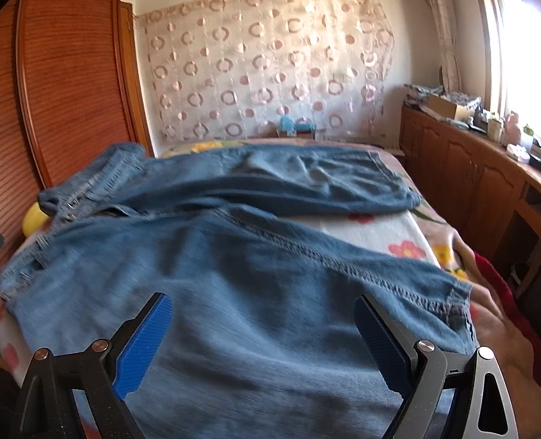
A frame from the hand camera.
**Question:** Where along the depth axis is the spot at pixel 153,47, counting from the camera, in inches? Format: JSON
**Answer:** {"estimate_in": 67.5}

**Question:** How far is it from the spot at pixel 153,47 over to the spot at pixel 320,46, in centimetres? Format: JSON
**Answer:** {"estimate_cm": 150.1}

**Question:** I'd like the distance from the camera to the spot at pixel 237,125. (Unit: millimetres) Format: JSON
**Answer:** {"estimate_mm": 2083}

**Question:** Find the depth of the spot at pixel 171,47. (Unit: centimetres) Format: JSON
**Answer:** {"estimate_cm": 171.8}

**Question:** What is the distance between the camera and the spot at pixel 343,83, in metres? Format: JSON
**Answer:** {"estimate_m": 1.752}

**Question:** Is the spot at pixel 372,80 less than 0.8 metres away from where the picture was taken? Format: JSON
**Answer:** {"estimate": false}

